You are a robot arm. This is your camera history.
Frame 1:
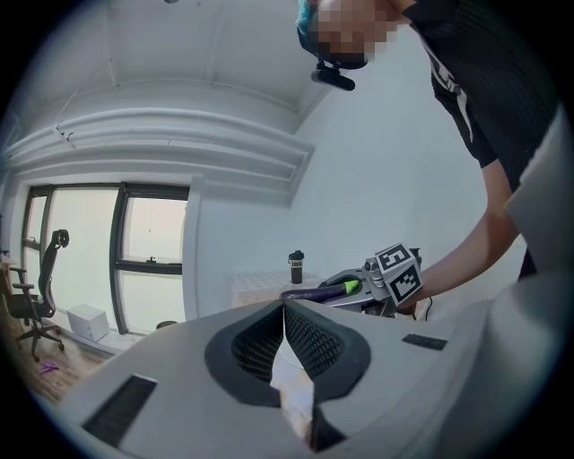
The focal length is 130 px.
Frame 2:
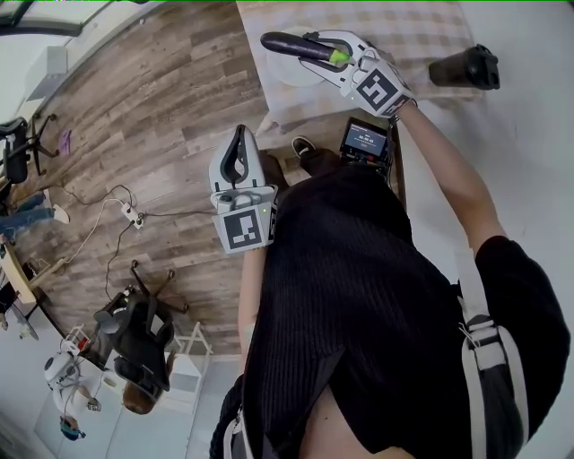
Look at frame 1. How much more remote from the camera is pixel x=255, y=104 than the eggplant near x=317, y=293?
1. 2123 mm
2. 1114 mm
2
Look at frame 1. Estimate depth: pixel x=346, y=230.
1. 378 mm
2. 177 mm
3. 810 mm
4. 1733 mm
3
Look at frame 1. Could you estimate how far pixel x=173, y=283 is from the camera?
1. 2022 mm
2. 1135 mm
2
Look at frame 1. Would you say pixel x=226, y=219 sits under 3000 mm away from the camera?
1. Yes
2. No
1
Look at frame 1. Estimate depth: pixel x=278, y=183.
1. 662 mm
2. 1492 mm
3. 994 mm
2
